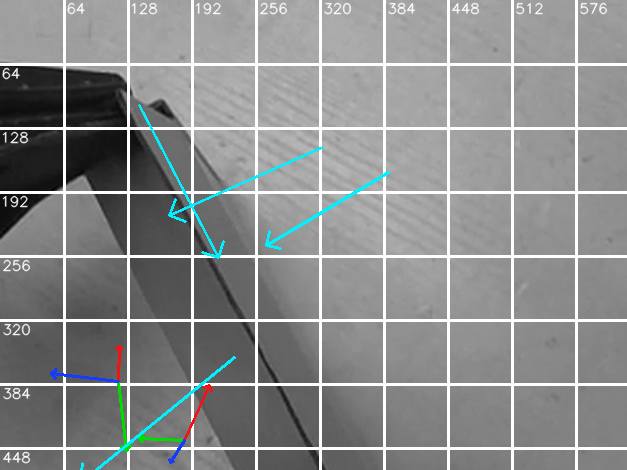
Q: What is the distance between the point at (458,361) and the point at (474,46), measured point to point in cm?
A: 10.8 centimetres
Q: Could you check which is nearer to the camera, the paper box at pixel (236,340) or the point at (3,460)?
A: the paper box at pixel (236,340)
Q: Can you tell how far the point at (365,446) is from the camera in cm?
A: 26.7 centimetres
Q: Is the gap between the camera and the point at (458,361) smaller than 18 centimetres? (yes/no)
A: no
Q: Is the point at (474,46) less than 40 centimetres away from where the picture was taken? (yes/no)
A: yes
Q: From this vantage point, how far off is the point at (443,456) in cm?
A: 26.4 centimetres
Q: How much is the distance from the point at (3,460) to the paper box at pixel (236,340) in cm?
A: 13.2 centimetres
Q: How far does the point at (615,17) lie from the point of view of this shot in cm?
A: 27.4 centimetres
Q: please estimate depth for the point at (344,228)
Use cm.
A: 27.5 centimetres
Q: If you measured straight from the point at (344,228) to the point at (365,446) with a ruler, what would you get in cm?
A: 7.1 centimetres
